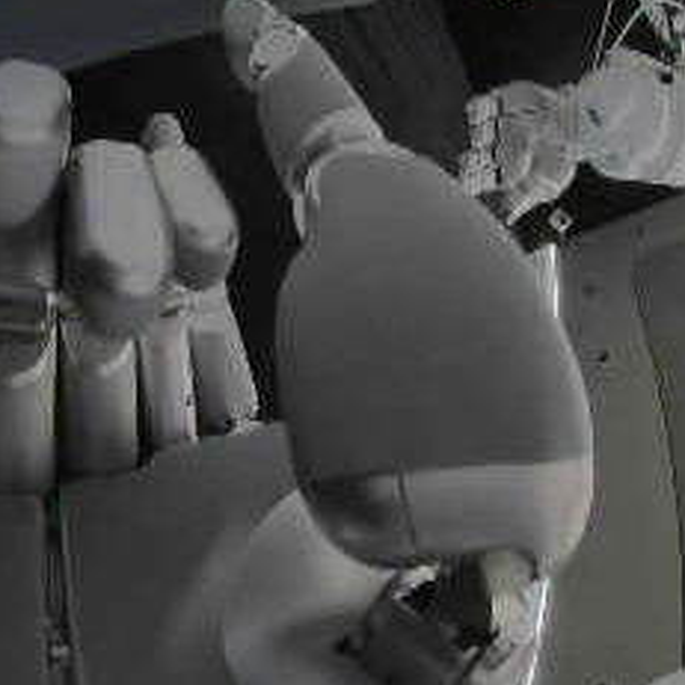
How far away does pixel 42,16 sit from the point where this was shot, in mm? 143 mm.
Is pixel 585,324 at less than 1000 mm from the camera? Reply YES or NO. NO.
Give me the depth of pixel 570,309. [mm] 3096 mm.
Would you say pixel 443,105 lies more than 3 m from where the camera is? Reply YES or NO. NO.
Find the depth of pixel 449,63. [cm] 229.3 cm.
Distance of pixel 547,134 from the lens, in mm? 411 mm.
